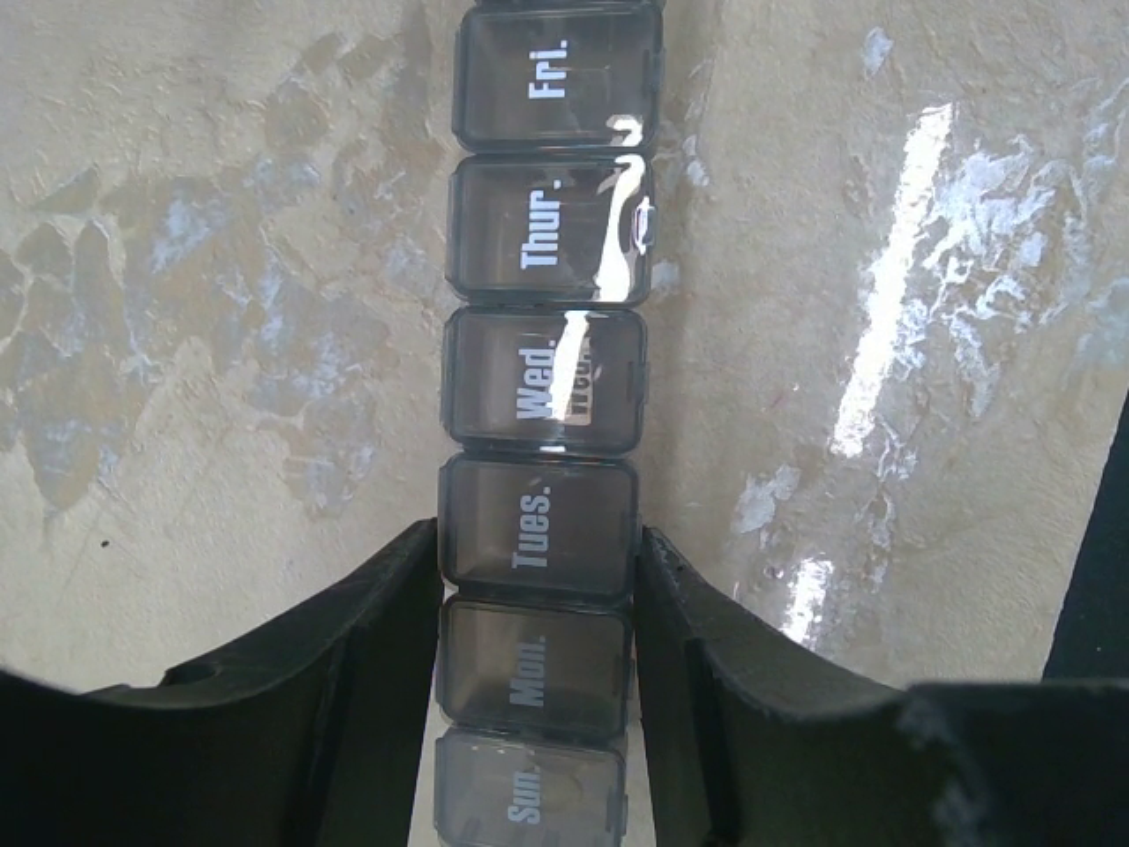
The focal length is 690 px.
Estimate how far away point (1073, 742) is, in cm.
3.2
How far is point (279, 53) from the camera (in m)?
0.179
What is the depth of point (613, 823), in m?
0.138
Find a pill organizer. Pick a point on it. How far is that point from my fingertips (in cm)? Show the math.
Where the fingertips would meet: at (537, 542), depth ≈ 14.8 cm
Pill organizer: at (551, 74), depth ≈ 12.5 cm
Forward = object depth − fingertip depth = 12.5 − 14.8 = -2.3 cm
Right of the fingertips ≈ 0.4 cm
Down from the fingertips ≈ -8.9 cm
Total distance = √(forward² + right² + down²) = √((-2.3)² + 0.4² + (-8.9)²) = 9.2 cm
